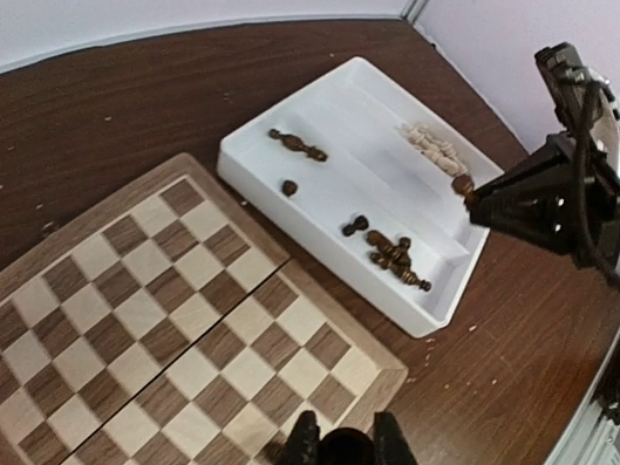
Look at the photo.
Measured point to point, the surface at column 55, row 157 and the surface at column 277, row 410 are 0.313 m apart.
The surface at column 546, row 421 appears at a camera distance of 0.361 m.
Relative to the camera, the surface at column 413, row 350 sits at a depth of 0.359 m.
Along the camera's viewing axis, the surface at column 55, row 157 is 0.336 m out.
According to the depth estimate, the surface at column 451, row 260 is 0.416 m from the camera.
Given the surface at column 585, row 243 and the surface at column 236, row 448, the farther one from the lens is the surface at column 236, row 448.
